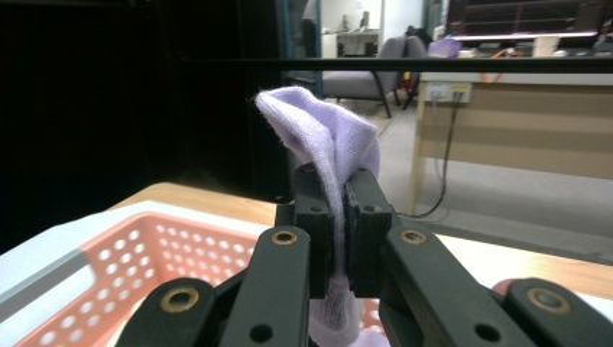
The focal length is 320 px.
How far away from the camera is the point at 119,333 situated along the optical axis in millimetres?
271

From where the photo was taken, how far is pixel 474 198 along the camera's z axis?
5.595 feet

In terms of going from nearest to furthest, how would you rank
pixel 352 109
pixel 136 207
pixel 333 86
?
pixel 136 207 → pixel 333 86 → pixel 352 109

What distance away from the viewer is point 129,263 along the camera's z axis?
0.951 feet

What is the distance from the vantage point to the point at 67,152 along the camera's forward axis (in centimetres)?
108.1

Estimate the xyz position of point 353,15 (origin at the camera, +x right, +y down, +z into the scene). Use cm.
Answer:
(71.8, -238.4, 472.3)

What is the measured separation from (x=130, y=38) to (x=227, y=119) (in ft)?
1.570

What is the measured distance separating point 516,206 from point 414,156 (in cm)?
66.0

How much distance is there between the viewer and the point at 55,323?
0.776 ft

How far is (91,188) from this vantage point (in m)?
1.174

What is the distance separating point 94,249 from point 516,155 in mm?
1429

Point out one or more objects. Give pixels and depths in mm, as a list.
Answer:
- lavender sock [326,138]: 98 mm

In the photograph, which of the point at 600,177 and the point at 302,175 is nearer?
the point at 302,175

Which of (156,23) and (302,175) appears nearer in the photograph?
(302,175)

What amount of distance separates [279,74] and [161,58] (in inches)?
19.23

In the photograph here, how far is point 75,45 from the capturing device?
3.492 feet

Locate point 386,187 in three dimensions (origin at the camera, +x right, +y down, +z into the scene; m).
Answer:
(0.472, 0.082, 1.837)

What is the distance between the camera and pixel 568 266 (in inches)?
13.70
